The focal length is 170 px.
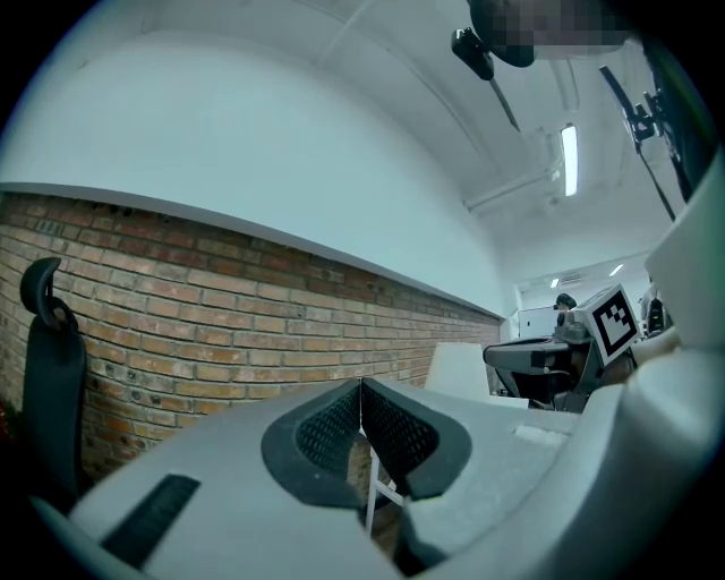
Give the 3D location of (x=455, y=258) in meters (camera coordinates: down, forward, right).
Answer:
(-0.276, 1.340, 0.795)

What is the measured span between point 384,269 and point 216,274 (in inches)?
26.30

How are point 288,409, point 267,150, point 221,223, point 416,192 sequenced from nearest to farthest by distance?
1. point 288,409
2. point 221,223
3. point 267,150
4. point 416,192

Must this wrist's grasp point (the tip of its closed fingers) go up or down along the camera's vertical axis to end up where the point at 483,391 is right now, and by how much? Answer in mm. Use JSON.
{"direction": "down", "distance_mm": 233}

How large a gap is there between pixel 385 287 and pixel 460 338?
106.2 centimetres

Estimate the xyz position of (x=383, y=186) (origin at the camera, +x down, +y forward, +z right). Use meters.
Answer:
(-0.602, 0.892, 0.123)

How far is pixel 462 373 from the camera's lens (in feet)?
1.39

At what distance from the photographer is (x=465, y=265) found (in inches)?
57.30

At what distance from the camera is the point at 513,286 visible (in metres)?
2.89

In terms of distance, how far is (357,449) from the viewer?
65.5 cm

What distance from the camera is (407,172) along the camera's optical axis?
1.13m

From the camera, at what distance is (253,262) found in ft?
1.83

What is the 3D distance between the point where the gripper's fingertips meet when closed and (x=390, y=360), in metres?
0.84

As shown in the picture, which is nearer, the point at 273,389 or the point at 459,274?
the point at 273,389

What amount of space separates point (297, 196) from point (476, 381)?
83.1 cm

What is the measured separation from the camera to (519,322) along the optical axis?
133.18 inches

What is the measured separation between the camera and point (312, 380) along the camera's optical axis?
2.008 feet

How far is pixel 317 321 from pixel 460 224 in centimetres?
177.4

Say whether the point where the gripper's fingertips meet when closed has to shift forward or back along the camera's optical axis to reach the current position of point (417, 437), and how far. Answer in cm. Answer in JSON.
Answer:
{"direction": "back", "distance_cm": 5.1}

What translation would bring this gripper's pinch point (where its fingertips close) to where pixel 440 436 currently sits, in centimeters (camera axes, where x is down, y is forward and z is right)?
(0.0, -6.1, 2.1)

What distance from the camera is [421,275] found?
0.94 metres

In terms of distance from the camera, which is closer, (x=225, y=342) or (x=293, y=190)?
(x=225, y=342)

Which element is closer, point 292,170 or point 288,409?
point 288,409

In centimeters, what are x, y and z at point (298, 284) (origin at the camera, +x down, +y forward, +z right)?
(-2.6, 65.4, -24.9)

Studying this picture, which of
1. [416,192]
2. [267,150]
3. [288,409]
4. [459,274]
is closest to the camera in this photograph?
[288,409]

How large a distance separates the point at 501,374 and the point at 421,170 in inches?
67.85

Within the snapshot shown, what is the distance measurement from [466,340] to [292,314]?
5.458 ft
